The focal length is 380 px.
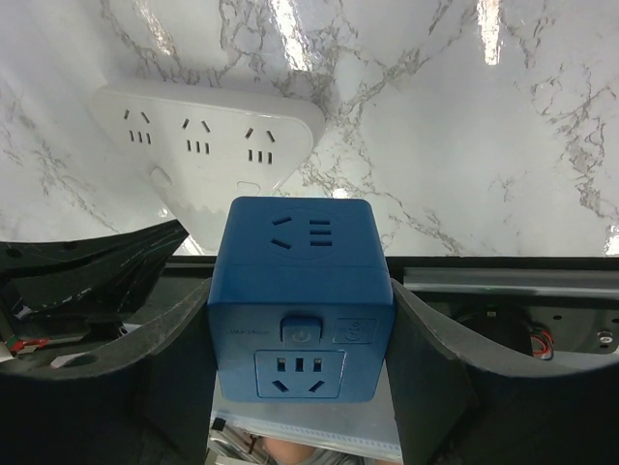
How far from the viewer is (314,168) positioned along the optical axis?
27.4 cm

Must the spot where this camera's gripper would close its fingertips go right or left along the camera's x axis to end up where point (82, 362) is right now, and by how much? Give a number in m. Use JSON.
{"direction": "left", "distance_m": 0.042}

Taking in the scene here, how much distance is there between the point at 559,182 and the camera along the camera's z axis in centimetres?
23.5

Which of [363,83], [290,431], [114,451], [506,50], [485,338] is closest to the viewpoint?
[114,451]

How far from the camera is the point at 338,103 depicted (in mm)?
233

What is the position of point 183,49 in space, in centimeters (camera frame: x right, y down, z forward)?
(-7.7, -11.4, 23.3)

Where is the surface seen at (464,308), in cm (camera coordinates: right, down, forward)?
(13.8, 6.6, 33.0)

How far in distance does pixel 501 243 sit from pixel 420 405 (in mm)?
224

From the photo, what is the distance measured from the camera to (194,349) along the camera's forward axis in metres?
0.107

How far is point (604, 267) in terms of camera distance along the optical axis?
28.0 cm

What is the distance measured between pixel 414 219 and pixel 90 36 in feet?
0.833

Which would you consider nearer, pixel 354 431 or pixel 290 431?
pixel 354 431

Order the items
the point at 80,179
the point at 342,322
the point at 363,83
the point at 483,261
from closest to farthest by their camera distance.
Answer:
1. the point at 342,322
2. the point at 363,83
3. the point at 483,261
4. the point at 80,179

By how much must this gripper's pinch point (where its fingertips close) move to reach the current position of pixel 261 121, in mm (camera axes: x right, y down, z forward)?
(-25, -86, 70)

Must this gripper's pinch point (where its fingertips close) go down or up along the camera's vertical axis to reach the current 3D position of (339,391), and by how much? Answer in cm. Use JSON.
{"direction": "down", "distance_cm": 3.9}

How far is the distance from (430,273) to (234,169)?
199 mm

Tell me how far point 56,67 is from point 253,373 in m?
0.266

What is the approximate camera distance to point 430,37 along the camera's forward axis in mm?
194

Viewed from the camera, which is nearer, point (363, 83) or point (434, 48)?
point (434, 48)

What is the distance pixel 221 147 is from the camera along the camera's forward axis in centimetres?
23.6

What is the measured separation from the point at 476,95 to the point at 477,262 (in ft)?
0.487

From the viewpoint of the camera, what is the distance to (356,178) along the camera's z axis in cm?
27.2

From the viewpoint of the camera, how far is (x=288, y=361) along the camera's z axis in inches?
5.12

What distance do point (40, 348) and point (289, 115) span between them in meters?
0.194

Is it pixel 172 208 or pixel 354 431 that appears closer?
pixel 172 208

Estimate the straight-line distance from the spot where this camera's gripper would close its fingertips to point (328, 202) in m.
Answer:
0.035

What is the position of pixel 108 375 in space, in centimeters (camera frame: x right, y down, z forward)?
(-3.3, 2.4, 6.3)
